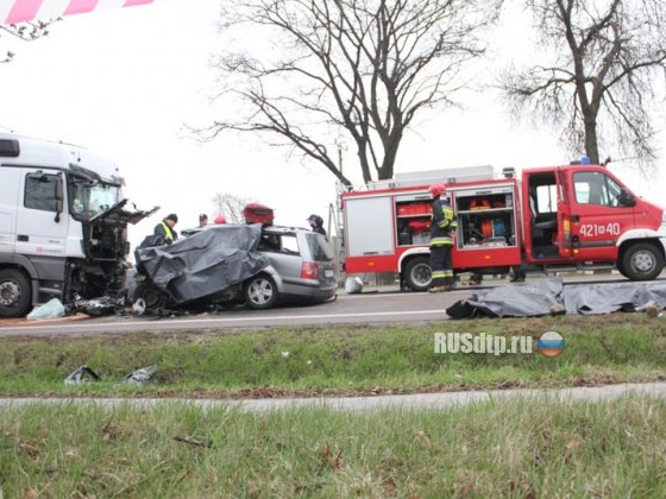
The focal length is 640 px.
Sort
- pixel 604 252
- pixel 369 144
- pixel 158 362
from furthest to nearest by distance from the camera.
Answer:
pixel 369 144 > pixel 604 252 > pixel 158 362

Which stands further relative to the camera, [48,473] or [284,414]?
[284,414]

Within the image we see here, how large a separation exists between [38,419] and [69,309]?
9.78 m

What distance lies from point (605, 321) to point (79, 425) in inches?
246

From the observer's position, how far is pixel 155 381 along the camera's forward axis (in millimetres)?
7621

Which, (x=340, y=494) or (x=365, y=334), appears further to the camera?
(x=365, y=334)

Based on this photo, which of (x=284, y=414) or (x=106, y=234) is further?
(x=106, y=234)

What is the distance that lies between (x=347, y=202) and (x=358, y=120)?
1538cm

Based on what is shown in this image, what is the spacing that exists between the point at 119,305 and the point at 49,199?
2.67m

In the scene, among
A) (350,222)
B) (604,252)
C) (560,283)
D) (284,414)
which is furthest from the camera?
(350,222)

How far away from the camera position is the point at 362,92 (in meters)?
30.6

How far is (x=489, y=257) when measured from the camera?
14461mm

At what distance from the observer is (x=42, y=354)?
8.27 meters

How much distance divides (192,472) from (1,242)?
38.7 feet

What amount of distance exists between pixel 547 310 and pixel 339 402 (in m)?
4.52

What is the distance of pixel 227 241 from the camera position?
12445 millimetres

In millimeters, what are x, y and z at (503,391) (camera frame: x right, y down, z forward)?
(1419, 1182, 5293)

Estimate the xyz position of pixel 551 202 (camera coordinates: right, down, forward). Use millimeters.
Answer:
(4989, -1074, 14555)

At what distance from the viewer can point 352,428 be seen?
376 centimetres

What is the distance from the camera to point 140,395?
5875 millimetres

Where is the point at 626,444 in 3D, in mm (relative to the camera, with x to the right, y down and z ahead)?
(1600, 1068, 3475)

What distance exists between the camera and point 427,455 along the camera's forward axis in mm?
3357

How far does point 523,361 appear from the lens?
7.36m
